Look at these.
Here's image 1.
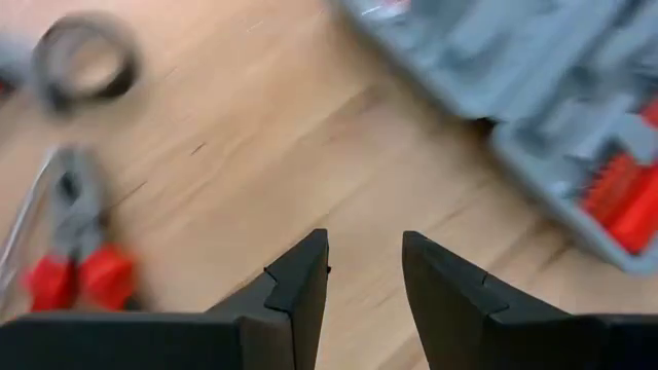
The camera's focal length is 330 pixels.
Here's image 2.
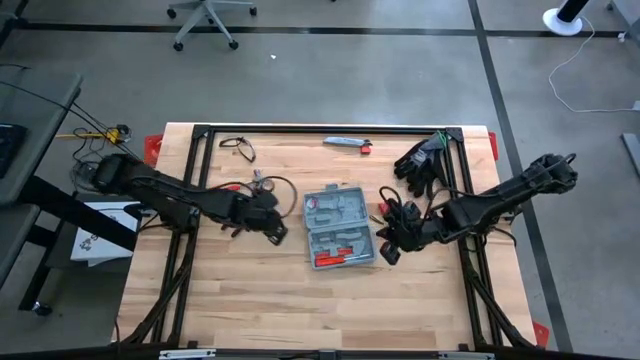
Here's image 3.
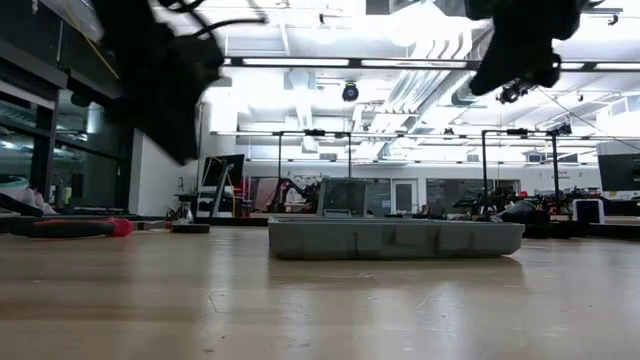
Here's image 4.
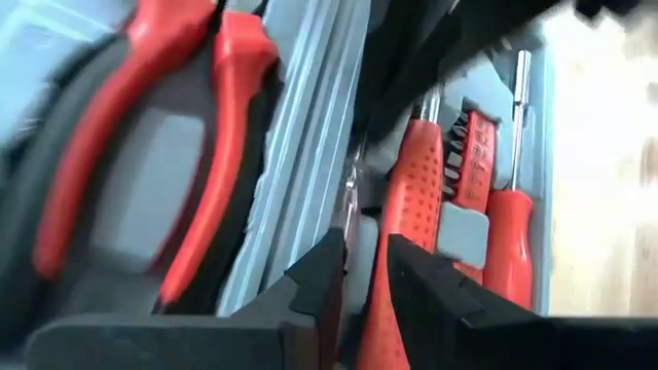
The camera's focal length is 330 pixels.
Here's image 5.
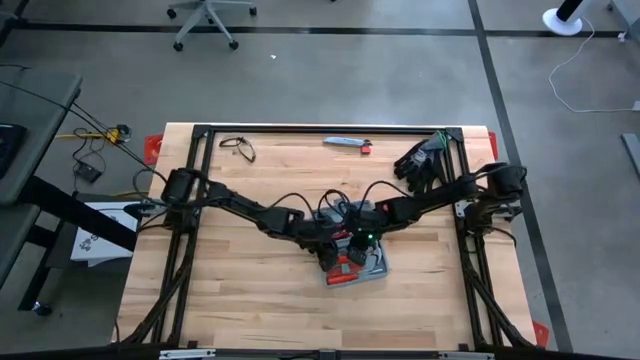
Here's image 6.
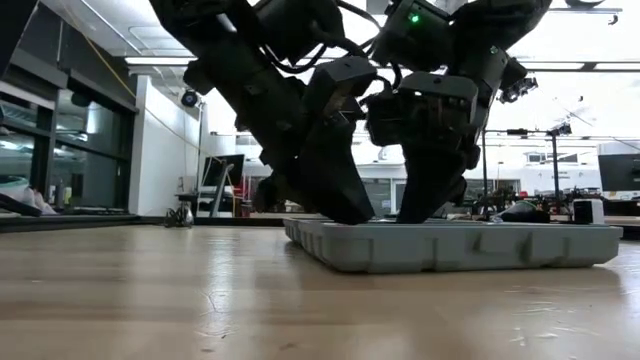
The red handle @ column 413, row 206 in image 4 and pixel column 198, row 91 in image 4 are 81 mm apart.
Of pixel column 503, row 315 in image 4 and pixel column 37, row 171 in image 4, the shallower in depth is pixel column 503, row 315 in image 4.
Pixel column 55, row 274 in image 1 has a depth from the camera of 154 mm.
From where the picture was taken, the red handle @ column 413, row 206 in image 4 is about 120 mm away.
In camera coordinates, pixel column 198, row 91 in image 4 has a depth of 102 mm.
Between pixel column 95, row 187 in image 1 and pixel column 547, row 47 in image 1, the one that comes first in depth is pixel column 95, row 187 in image 1.
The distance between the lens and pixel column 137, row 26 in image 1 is 183 mm.
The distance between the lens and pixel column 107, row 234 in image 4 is 87 mm.
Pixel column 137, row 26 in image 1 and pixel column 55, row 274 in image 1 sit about 135 mm from each other.
